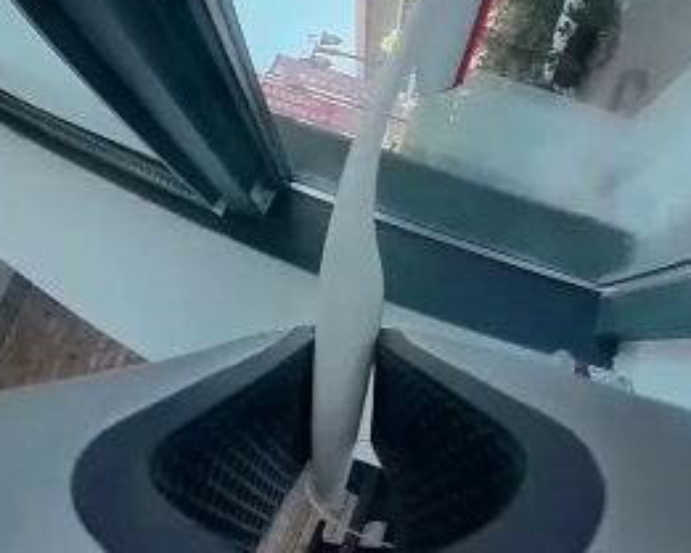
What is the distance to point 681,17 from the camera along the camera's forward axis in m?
0.17

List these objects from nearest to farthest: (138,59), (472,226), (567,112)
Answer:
(138,59) < (567,112) < (472,226)

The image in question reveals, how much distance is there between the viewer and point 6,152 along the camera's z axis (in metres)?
0.74

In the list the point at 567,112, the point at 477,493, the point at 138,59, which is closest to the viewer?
the point at 477,493

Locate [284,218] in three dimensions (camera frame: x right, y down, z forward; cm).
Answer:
(-10.4, -9.6, 67.7)

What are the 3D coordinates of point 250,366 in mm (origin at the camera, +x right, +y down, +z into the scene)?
(-22, 21, 96)

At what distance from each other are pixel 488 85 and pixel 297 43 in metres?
0.19

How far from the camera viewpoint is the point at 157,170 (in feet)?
2.09

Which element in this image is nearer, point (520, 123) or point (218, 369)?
point (218, 369)

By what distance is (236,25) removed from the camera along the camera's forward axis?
32.2cm

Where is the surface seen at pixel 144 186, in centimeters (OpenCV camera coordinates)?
(-37.6, -15.0, 69.2)

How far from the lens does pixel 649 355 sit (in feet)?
1.71

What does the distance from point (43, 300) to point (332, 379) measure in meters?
2.41

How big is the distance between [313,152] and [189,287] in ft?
1.08

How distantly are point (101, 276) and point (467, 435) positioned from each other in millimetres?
779

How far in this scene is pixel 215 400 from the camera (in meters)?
0.08

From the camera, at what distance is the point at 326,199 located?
2.221ft

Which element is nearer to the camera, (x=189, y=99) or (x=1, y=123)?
(x=189, y=99)

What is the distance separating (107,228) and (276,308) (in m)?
0.36

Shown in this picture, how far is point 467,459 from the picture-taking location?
0.09 meters

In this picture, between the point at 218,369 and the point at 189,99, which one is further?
the point at 189,99

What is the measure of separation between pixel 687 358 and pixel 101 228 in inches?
37.80

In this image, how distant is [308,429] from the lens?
0.12 meters
